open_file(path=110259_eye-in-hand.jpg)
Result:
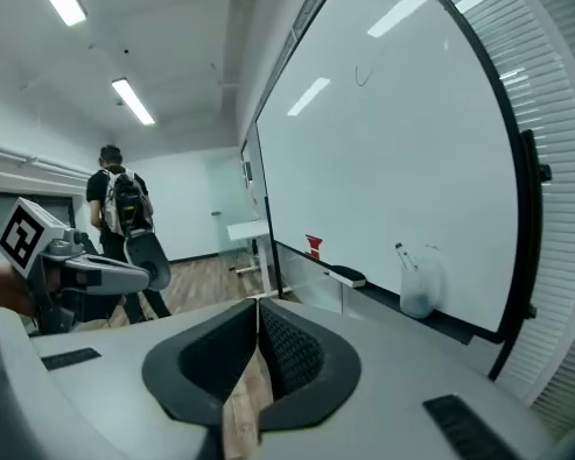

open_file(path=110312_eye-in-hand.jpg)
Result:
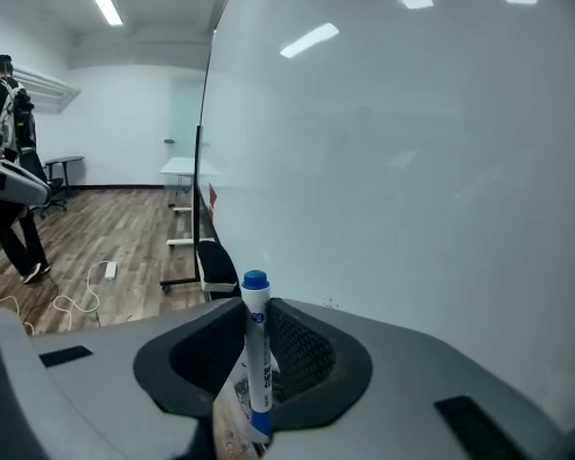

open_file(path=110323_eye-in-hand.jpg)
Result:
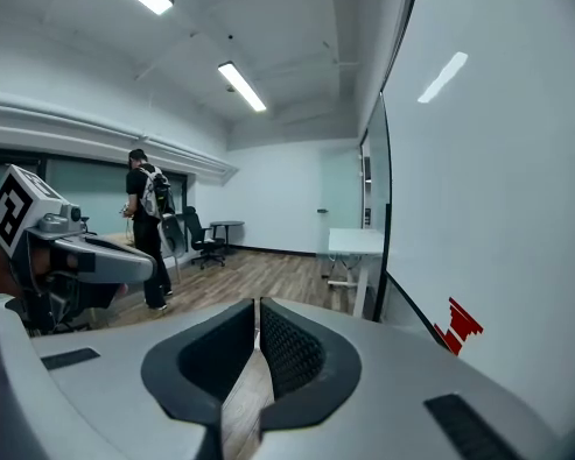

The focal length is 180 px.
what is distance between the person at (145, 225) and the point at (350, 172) About 325.6 cm apart.
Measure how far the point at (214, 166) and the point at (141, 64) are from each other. The distance is about 221.8 cm.
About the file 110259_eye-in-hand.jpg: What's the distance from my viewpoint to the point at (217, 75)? Somewhere near 209.7 cm.
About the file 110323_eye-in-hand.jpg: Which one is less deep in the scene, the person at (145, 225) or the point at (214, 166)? The person at (145, 225), I think.
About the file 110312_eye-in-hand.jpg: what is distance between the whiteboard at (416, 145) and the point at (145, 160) roughly 373.5 cm
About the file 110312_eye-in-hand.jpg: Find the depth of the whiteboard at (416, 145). Maybe 6.2 cm.
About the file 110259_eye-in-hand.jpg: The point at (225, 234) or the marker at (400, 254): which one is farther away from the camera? the point at (225, 234)
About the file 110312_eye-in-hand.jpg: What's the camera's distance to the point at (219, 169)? The camera is 37.4 cm from the point at (219, 169).
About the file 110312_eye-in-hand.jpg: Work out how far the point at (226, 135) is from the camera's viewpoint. 31.0 cm, roughly.
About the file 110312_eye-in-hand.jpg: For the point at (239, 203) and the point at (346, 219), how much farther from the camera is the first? 15.6 cm.
